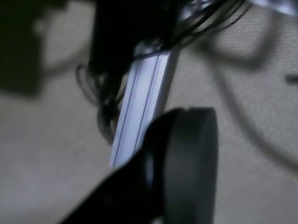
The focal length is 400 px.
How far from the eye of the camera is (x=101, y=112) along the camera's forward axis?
30.43 inches

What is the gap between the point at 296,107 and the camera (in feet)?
2.26

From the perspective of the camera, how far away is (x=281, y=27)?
660mm

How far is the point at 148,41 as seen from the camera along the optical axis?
2.341 ft

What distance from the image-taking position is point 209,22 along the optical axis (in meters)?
0.70
